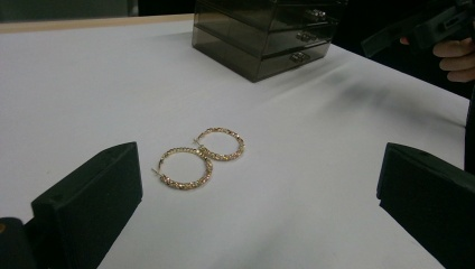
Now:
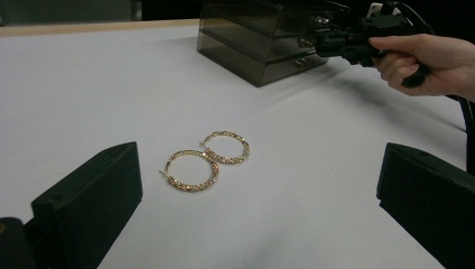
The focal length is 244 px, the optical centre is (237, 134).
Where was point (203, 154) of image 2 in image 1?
[196, 151]
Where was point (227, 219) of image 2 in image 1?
[221, 216]
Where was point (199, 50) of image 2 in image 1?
[194, 46]
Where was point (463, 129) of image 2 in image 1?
[463, 125]
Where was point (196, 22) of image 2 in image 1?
[191, 17]
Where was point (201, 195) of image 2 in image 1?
[194, 193]
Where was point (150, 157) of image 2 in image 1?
[143, 155]
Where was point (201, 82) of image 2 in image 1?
[195, 78]
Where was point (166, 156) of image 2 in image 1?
[159, 154]
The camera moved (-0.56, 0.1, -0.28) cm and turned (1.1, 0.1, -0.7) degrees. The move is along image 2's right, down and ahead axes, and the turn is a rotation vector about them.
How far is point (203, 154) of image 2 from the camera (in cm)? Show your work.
Same point in image 1: (196, 151)
Lens distortion: small
With the camera's turn undone = (196, 151) rotated by (-1.1, -0.1, 0.7) degrees = (195, 155)
Disparity in x = 195 - 203 = -8 px, too small to triangulate
Depth by eye: about 21.9 cm
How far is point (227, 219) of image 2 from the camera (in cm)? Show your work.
Same point in image 1: (221, 216)
Lens distortion: small
With the camera's turn undone = (221, 216) rotated by (-1.1, -0.1, 0.7) degrees = (219, 221)
Disparity in x = 219 - 227 = -8 px, too small to triangulate
Depth by eye: about 17.5 cm
